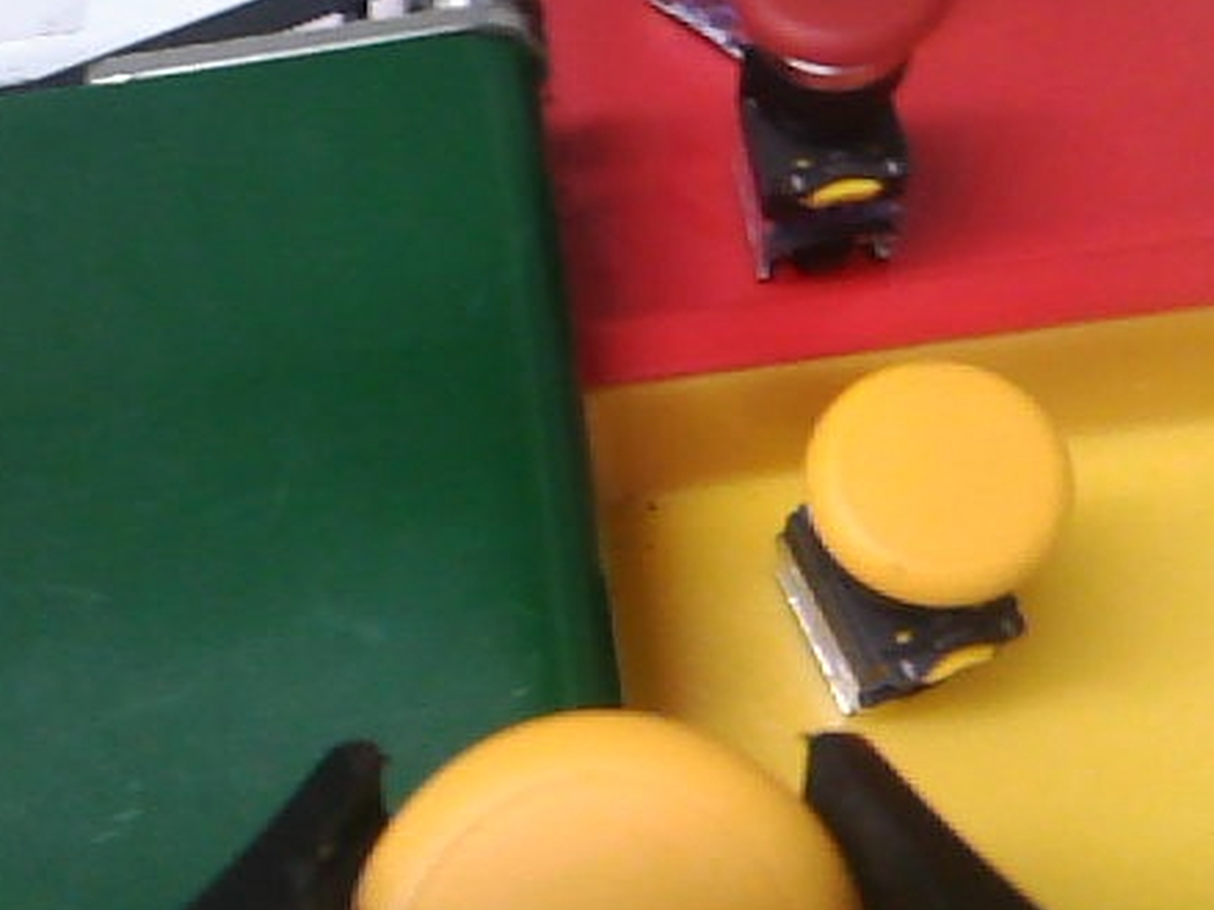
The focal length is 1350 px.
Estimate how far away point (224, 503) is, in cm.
21.1
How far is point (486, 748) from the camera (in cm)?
9.8
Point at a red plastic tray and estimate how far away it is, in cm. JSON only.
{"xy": [1196, 89], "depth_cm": 31.0}
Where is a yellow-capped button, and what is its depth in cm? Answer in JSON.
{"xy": [939, 470], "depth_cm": 20.0}
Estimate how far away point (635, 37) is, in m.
0.324
